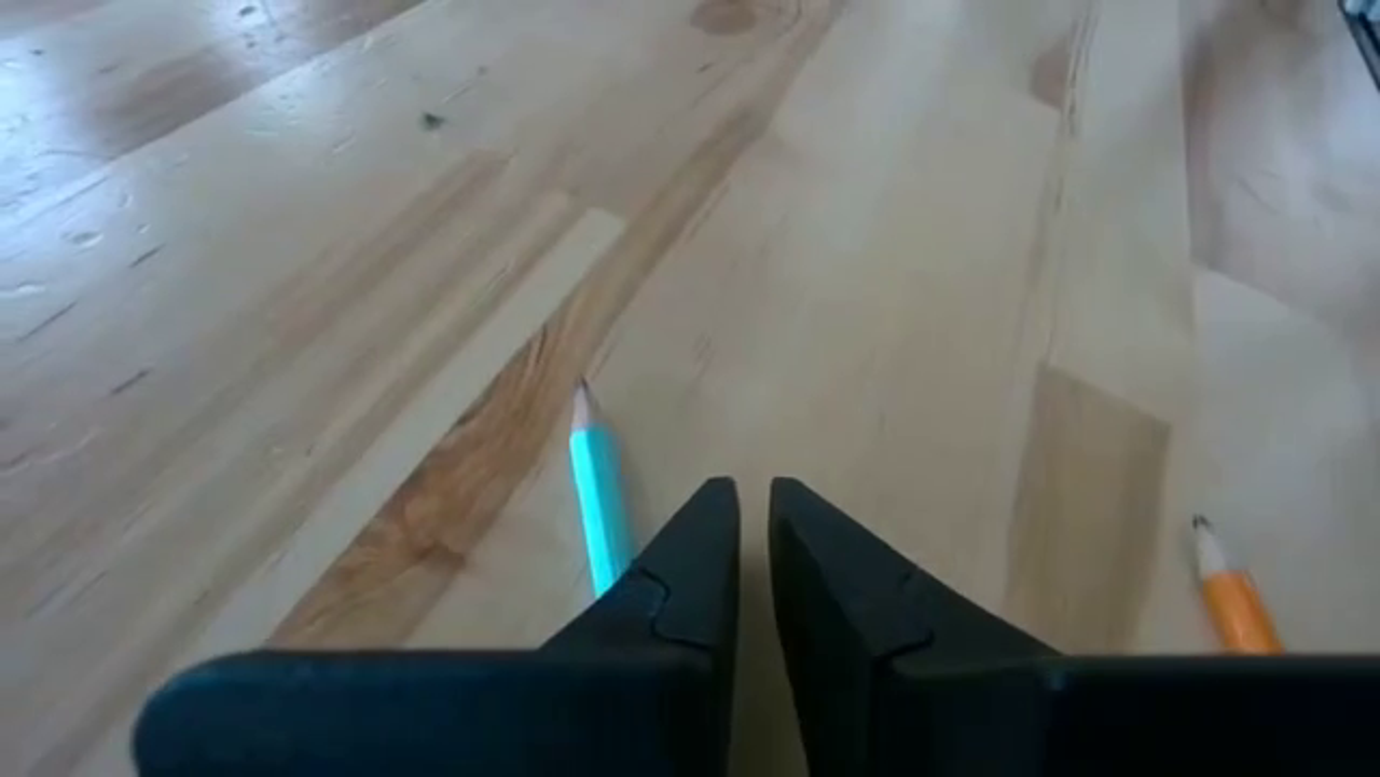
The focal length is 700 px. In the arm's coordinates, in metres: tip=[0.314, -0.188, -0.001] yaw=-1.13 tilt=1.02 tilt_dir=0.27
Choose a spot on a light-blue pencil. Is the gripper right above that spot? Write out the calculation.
Light-blue pencil: pixel (591, 486)
Spot straight below the gripper: (749, 529)
Offset right in the image ≈ -0.026 m
Offset up in the image ≈ 0.003 m
Image right, in the arm's axes = (cos(yaw), sin(yaw)) = (cos(-1.13), sin(-1.13)) = (0.427, -0.904)
Image up, in the arm's axes = (-sin(yaw), cos(yaw)) = (0.904, 0.427)
Move = offset right × image right + offset up × image up = -0.026 × (0.427, -0.904) + 0.003 × (0.904, 0.427) = (-0.008, 0.025) m
Goal = tip + move = (0.314, -0.188) + (-0.008, 0.025) = (0.306, -0.163) m
Length of the move = √((-0.008)² + 0.025²) = 0.026 m
Lined up (within 0.02 m)? 0.026 ≥ 0.02, so no
